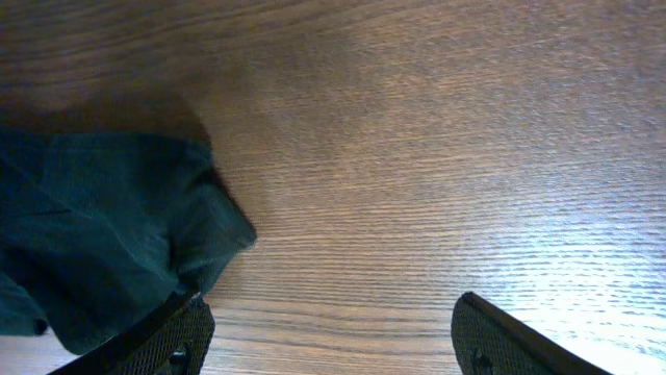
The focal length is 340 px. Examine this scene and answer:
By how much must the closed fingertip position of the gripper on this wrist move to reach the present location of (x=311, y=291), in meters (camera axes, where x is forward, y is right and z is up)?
(0.090, -0.010, -0.022)

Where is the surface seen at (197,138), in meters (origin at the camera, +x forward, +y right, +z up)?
(0.180, -0.071, 0.026)

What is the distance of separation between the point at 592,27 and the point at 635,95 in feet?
0.104

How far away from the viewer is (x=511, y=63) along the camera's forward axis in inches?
5.50

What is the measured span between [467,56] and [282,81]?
0.276ft

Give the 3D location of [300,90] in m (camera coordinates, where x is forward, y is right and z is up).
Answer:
(0.162, -0.014, 0.046)

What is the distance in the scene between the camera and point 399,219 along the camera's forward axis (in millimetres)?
165

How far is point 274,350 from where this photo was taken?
19.9cm

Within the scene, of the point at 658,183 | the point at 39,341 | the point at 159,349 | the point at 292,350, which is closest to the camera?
the point at 159,349

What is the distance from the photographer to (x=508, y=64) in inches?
5.51

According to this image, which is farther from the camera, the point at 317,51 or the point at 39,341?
the point at 39,341

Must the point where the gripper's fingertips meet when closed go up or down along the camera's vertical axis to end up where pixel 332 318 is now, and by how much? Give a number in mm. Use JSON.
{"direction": "down", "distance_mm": 37}

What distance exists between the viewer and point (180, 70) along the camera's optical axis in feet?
0.571

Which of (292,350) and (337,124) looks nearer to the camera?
(337,124)

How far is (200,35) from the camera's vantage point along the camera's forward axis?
16.8cm

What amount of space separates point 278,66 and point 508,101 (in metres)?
0.105

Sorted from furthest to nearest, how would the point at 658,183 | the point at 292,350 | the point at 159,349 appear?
the point at 292,350
the point at 658,183
the point at 159,349

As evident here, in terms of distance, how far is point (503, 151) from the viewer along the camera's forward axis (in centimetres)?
14.8

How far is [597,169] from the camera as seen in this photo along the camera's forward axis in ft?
0.461

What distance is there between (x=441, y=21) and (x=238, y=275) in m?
0.164

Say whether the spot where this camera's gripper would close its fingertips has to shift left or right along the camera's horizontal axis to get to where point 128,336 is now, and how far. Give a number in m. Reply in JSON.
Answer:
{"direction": "left", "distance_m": 0.039}

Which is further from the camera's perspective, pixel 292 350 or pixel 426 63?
pixel 292 350

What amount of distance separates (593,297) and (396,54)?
14.1cm

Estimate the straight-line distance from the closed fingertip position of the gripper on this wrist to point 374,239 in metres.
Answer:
0.079

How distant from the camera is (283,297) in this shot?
189 mm

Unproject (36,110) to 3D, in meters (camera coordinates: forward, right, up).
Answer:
(0.201, -0.176, 0.045)

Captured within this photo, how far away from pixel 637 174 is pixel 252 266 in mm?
185
